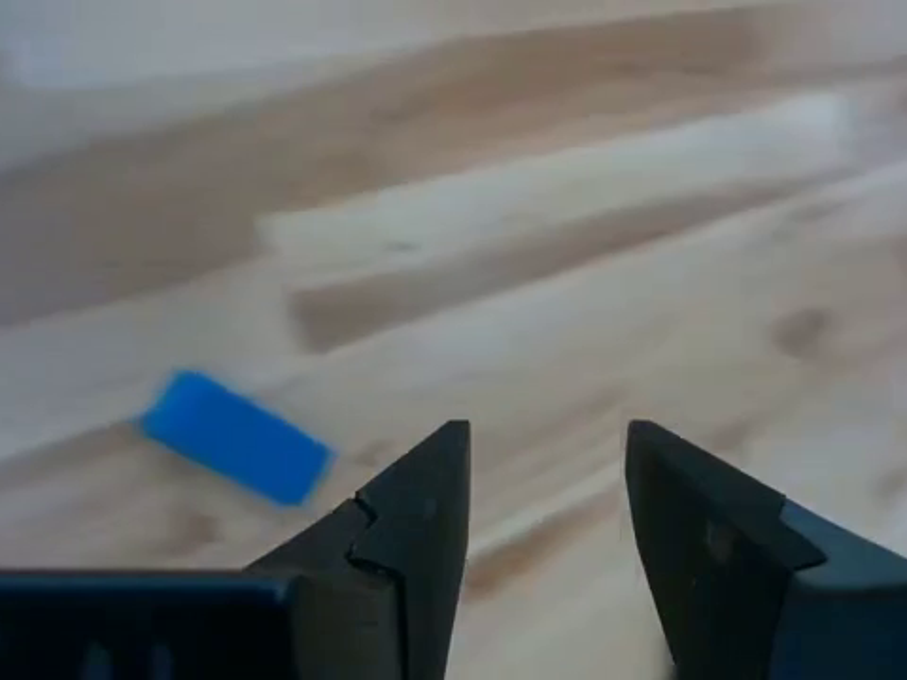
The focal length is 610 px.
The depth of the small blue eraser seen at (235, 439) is 18.2 cm.
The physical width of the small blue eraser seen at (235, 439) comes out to 2.3 cm.
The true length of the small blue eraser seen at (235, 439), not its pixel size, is 5.3 cm.
